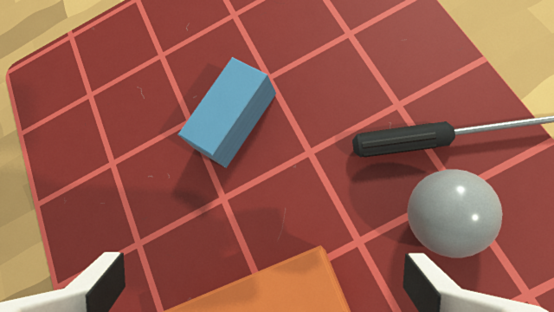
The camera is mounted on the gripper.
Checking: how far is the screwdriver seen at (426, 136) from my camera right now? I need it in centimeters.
About 21.1 centimeters.
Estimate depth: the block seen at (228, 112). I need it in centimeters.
About 22.8 centimeters.
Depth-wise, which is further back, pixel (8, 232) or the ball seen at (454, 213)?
Pixel (8, 232).
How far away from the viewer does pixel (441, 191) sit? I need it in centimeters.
About 17.7 centimeters.
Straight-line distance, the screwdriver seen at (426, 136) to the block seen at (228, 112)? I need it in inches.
About 4.1 inches.
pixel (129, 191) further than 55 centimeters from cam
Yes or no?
No.
